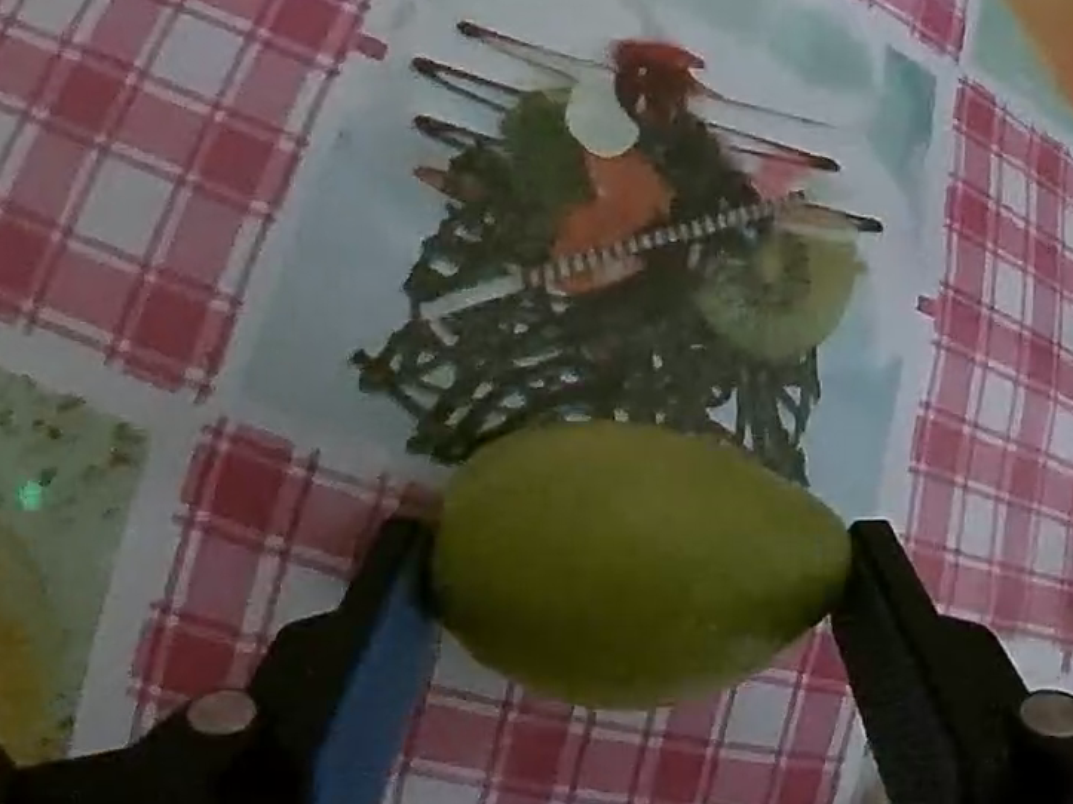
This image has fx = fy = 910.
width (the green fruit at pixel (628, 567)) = 5 cm
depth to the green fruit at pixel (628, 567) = 10 cm
